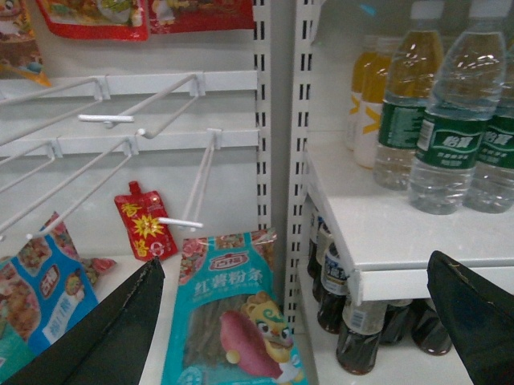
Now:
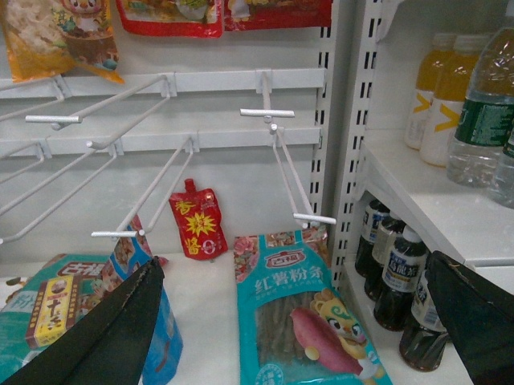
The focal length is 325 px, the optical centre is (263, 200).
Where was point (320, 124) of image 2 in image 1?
[262, 126]
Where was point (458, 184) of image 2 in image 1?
[382, 186]
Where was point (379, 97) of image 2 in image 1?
[319, 99]
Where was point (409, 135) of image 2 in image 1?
[348, 137]
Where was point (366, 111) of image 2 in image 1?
[307, 113]
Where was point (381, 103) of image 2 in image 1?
[321, 105]
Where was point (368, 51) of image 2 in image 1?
[303, 53]
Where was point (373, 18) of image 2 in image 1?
[305, 20]
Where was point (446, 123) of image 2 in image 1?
[371, 125]
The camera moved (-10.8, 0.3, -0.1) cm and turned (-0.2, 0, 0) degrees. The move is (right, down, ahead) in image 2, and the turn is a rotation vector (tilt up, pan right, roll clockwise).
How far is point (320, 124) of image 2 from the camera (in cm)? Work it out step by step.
Same point in image 1: (262, 126)
Lens distortion: small
Corrected for the turn = (262, 126) rotated by (0.2, 0, 0) degrees = (262, 125)
Parallax in x = 262 − 320 = -58 px
Pixels from centre = 262 − 263 = -1 px
Depth = (focal length × move right − pixels from centre × move ahead) / parallax = (325 × (-10.8) − (-1) × (-0.1)) / (-58) = (-3510 − 0.1) / (-58) = -3510.1 / (-58) = 60.5 cm
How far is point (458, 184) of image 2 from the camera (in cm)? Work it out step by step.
Same point in image 1: (382, 186)
Lens distortion: small
Corrected for the turn = (382, 186) rotated by (0.2, 0, 0) degrees = (382, 185)
Parallax in x = 382 − 458 = -76 px
Pixels from centre = 382 − 263 = 119 px
Depth = (focal length × move right − pixels from centre × move ahead) / parallax = (325 × (-10.8) − 119 × (-0.1)) / (-76) = (-3510 − (-11.9)) / (-76) = -3498.1 / (-76) = 46.0 cm
